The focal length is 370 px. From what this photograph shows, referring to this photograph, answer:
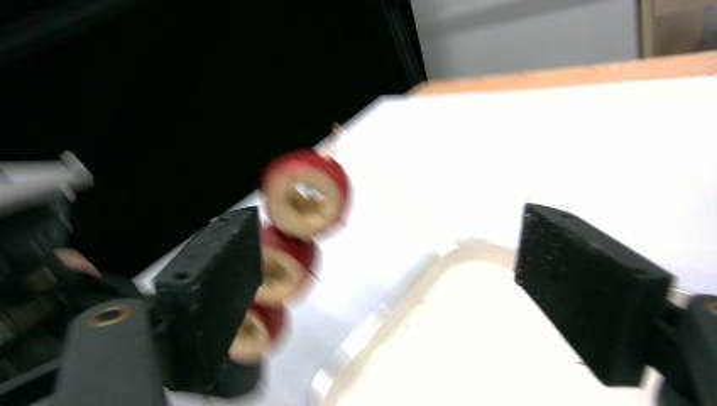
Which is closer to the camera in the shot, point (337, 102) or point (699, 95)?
point (699, 95)

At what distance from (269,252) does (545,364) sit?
13.9cm

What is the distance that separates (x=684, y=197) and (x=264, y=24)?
137.2cm

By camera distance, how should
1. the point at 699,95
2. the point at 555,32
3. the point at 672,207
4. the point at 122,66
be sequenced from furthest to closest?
1. the point at 555,32
2. the point at 122,66
3. the point at 699,95
4. the point at 672,207

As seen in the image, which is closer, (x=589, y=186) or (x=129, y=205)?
(x=589, y=186)

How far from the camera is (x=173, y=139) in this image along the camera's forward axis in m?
1.236

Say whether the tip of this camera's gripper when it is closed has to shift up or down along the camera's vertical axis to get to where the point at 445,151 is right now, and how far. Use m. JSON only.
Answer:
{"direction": "up", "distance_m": 0.060}

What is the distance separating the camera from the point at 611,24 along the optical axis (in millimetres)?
1246

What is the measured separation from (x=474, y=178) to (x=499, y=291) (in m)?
0.133

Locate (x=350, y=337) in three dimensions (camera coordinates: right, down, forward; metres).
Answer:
(-0.005, 0.088, 0.239)

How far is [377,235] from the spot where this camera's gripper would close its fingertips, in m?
0.207

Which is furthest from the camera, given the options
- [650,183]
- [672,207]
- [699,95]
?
[699,95]

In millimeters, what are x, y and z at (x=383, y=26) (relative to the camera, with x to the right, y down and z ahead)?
(99, -690, 1434)

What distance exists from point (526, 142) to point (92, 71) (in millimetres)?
1229

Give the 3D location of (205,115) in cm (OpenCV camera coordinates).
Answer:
(-53.0, -30.2, 127.5)

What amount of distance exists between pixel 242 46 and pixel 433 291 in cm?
129.7

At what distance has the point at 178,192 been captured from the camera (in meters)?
1.281

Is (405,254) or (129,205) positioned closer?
(405,254)

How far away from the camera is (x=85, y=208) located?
3.731 ft

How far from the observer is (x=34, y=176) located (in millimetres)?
153

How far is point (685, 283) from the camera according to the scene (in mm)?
177

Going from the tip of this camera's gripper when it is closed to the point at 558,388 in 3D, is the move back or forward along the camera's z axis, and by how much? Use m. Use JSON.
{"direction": "forward", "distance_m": 0.049}

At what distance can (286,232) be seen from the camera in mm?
133

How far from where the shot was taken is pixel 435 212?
31.0 cm

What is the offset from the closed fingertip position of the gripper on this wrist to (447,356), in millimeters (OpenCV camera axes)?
(39, 76, 84)

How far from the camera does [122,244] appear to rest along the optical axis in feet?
3.972

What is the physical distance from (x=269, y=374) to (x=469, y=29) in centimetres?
168.4
